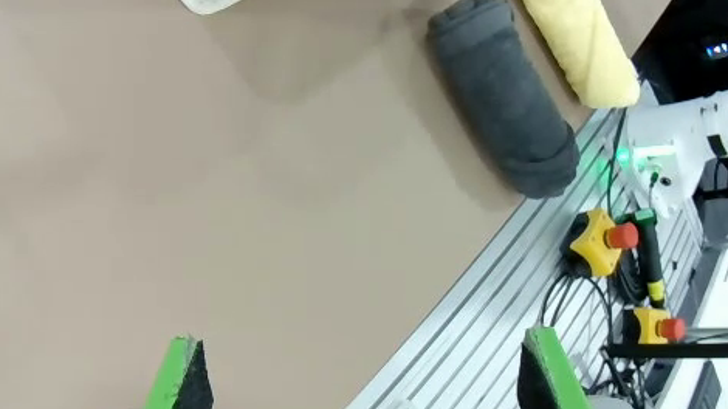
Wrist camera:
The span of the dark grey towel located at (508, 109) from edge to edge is 78 mm.
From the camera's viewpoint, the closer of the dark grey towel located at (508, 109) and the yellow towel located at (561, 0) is the dark grey towel.
